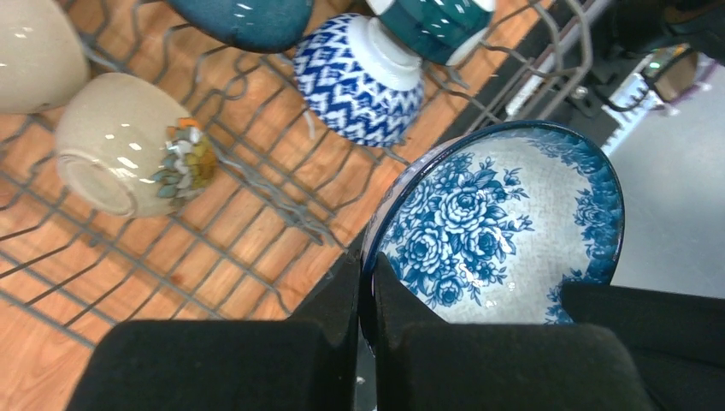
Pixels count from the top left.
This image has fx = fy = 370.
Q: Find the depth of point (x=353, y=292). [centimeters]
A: 9.6 centimeters
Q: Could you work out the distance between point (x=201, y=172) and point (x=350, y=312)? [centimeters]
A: 24.5 centimeters
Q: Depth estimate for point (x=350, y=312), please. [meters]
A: 0.082 meters
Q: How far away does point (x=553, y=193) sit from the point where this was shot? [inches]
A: 6.5 inches
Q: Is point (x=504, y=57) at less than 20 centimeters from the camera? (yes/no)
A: No
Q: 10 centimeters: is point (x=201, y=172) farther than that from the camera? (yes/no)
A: Yes
